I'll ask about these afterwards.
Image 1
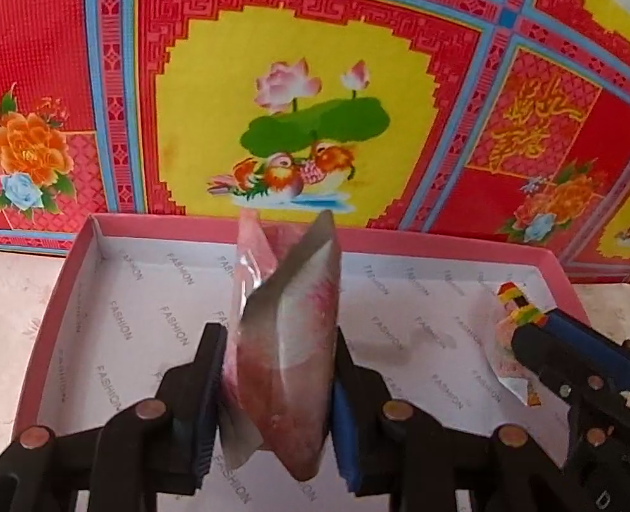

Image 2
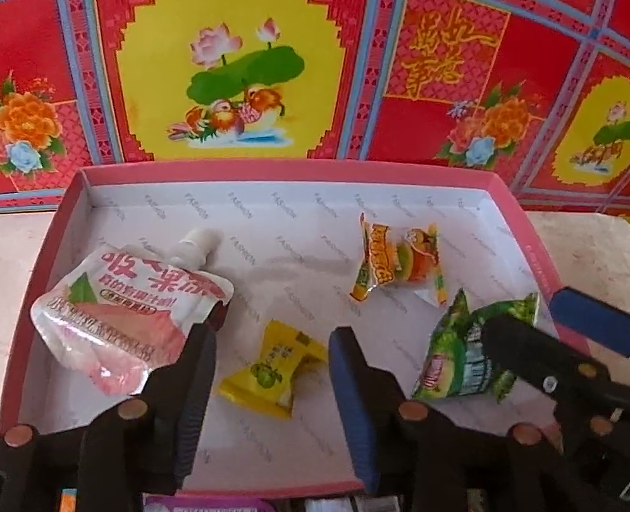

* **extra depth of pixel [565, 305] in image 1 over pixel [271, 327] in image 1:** 127 millimeters
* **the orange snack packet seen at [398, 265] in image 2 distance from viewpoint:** 200 millimeters
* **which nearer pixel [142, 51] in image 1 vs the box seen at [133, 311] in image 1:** Pixel [142, 51] in image 1
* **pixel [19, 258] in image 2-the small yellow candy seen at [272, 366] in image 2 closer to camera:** The small yellow candy seen at [272, 366] in image 2
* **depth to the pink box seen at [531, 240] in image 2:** 222 millimeters
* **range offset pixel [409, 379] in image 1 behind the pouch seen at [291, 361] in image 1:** 99 millimeters
